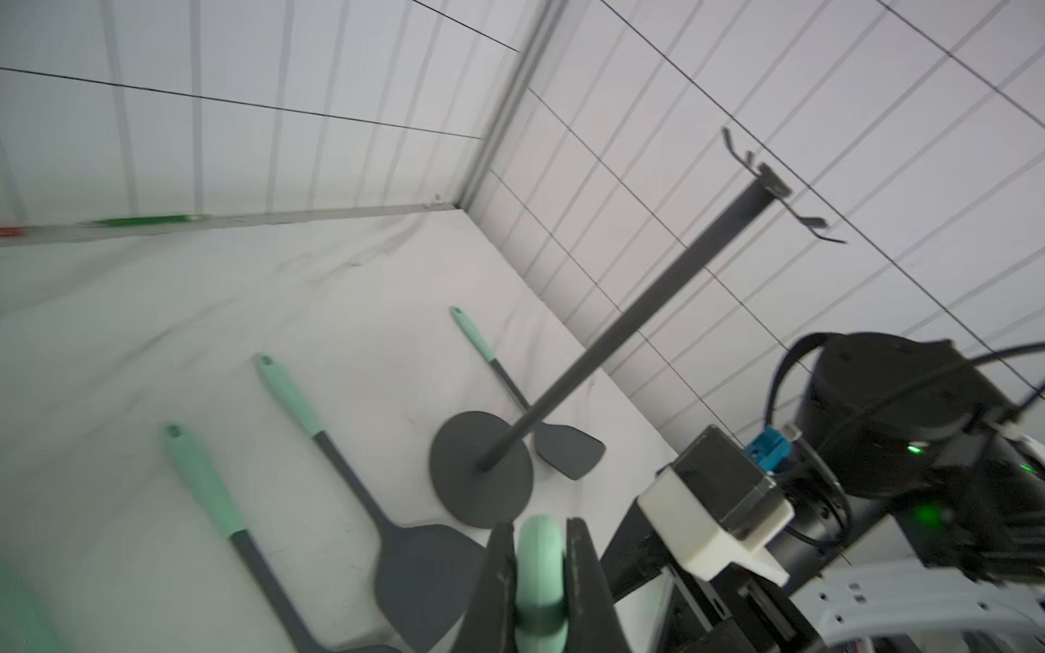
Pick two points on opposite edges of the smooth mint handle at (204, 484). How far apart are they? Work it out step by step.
Real size: about 10.5 cm
Edge pixels: (171, 424), (232, 534)
Size in the image = sqrt((232 - 171)^2 + (534 - 424)^2) = 126 px
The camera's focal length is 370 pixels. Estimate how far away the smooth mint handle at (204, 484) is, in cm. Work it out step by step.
Depth = focal length * real size / size in the image = 370 * 10.5 / 126 = 30.8 cm
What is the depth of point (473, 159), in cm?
78.8
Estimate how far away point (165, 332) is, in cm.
35.0
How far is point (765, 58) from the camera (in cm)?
49.5
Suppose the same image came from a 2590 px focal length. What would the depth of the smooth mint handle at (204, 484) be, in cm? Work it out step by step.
Depth = focal length * real size / size in the image = 2590 * 10.5 / 126 = 215.8 cm
